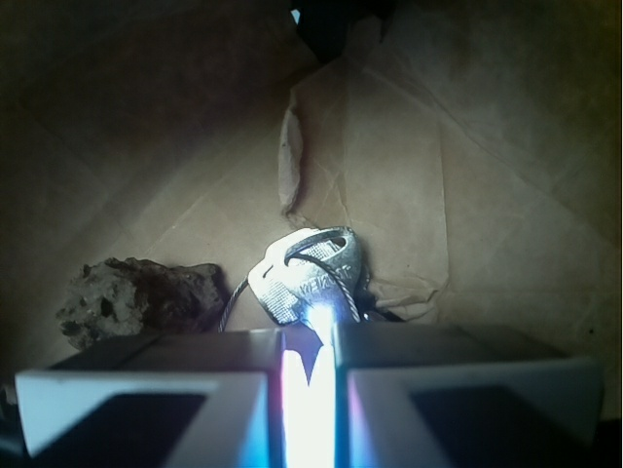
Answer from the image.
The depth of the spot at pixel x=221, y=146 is 4.3 in.
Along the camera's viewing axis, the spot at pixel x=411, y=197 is 3.6 in out.
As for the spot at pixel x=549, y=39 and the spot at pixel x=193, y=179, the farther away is the spot at pixel x=193, y=179.
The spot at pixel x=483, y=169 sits 3.5 in from the camera.
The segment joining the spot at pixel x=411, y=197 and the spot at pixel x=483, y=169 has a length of 0.9 in.
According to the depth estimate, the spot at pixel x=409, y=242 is 3.5 in from the camera.
